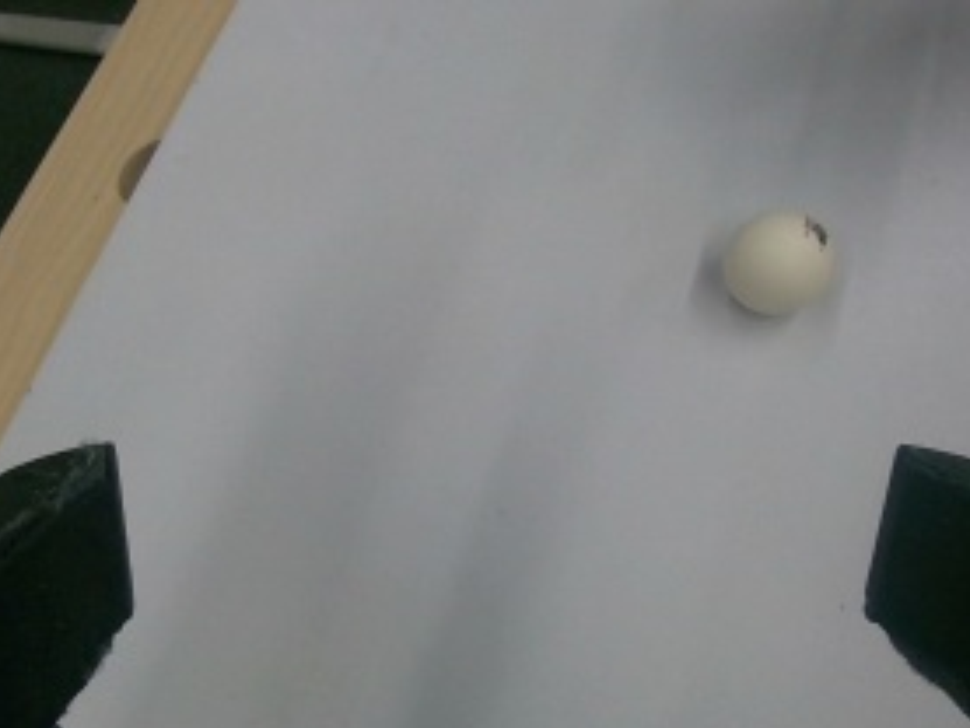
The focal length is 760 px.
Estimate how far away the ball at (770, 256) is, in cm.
29.1
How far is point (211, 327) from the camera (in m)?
0.376
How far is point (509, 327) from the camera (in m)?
0.341
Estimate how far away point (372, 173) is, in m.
0.389
